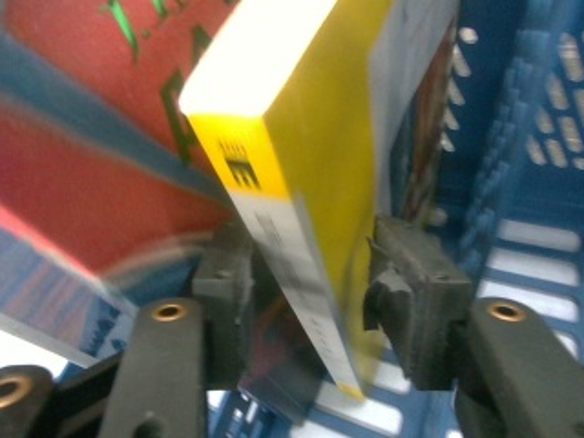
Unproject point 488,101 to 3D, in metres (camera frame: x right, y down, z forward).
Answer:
(0.105, -0.063, 0.216)

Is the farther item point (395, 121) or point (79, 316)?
point (79, 316)

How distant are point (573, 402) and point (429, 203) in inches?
8.92

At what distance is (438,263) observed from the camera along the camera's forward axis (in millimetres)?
79

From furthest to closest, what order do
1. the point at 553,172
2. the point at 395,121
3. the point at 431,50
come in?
the point at 553,172 > the point at 431,50 > the point at 395,121

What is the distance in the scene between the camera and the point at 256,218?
76mm

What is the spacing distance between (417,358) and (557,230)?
0.243 m

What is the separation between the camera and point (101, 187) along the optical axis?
0.061 metres

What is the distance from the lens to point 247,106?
54 mm

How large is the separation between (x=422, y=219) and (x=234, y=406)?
0.160 m

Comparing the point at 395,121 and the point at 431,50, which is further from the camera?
the point at 431,50

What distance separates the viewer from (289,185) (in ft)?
0.215

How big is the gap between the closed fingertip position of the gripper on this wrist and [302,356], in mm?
92

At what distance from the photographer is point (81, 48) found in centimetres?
5.2

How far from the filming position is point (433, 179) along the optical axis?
0.254 m

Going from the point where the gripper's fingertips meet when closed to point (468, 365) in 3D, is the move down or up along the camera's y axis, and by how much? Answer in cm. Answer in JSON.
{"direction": "down", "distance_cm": 1.7}

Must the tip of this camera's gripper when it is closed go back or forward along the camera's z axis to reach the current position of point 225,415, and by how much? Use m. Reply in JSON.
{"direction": "forward", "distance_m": 0.056}

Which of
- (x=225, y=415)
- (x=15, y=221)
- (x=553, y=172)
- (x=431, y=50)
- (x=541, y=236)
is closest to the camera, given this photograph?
(x=15, y=221)

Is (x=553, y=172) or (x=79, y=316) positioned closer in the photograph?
(x=79, y=316)

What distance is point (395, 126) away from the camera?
0.392ft

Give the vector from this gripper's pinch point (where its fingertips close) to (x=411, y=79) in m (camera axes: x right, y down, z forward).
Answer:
(0.036, -0.056, 0.023)

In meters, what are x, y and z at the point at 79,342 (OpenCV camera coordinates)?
(-0.092, 0.054, 0.167)

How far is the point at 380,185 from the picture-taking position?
0.411 ft

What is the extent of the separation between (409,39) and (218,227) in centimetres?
8.5

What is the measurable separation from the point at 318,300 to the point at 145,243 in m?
0.047

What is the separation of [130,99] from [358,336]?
0.139 m

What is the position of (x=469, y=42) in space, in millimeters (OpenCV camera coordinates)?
(86, -85, 194)
